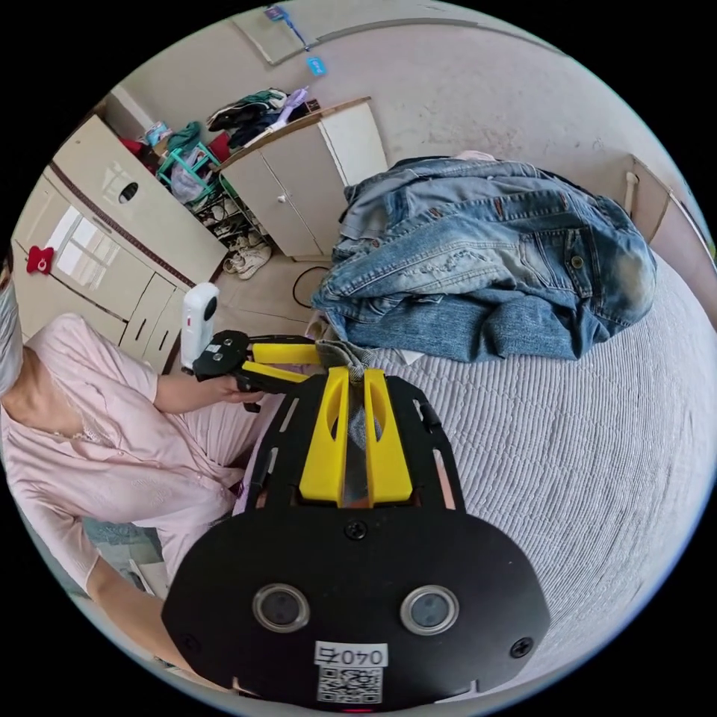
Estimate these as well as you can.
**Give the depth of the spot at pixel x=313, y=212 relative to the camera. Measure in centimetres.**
85.3 centimetres

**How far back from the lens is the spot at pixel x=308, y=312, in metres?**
1.171 metres

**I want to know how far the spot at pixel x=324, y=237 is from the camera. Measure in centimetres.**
102.5 centimetres

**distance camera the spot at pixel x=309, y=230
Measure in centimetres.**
99.9 centimetres

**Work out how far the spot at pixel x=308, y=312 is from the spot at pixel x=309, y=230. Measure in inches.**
18.5 inches

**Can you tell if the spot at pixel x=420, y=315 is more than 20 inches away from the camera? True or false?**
false

